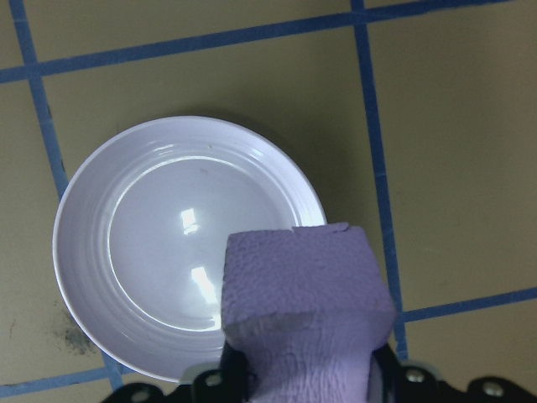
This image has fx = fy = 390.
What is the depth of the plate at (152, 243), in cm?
28.4
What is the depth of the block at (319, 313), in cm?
12.6
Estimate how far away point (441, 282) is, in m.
0.32
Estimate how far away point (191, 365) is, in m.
0.30
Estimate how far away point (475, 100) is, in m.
0.29
